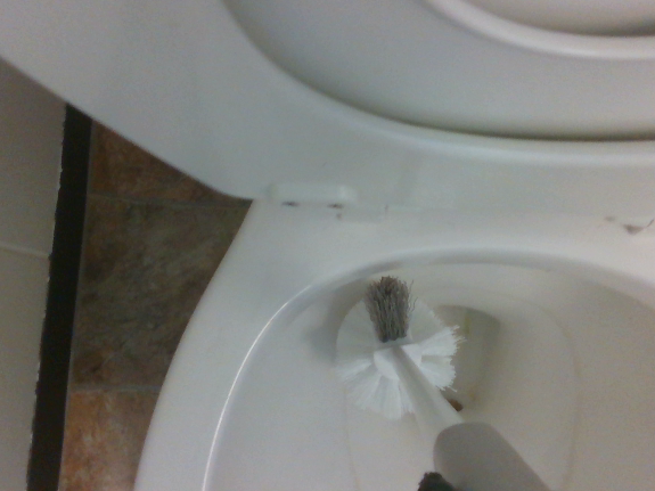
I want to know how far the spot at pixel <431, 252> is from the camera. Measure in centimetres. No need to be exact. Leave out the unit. 35
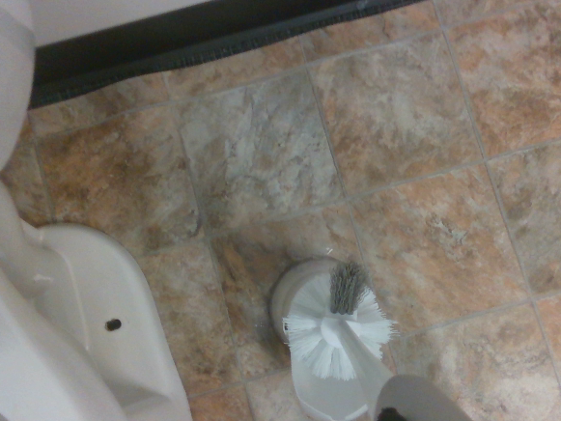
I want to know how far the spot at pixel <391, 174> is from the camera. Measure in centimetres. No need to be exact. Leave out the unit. 81
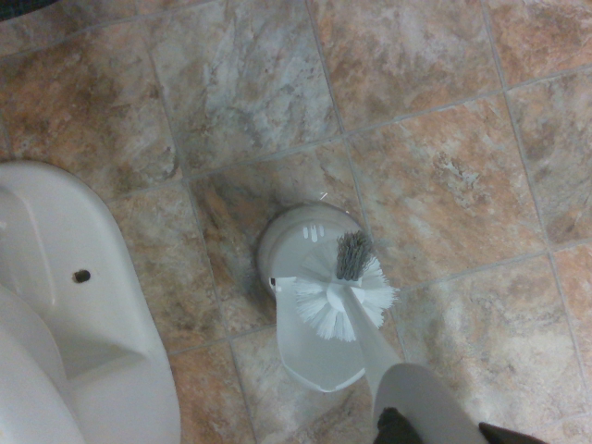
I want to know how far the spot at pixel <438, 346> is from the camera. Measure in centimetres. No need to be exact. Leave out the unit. 68
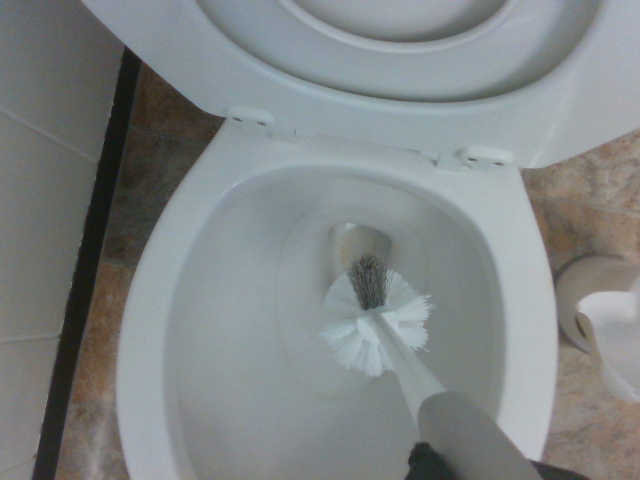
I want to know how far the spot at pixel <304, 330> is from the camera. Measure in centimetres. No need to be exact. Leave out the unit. 69
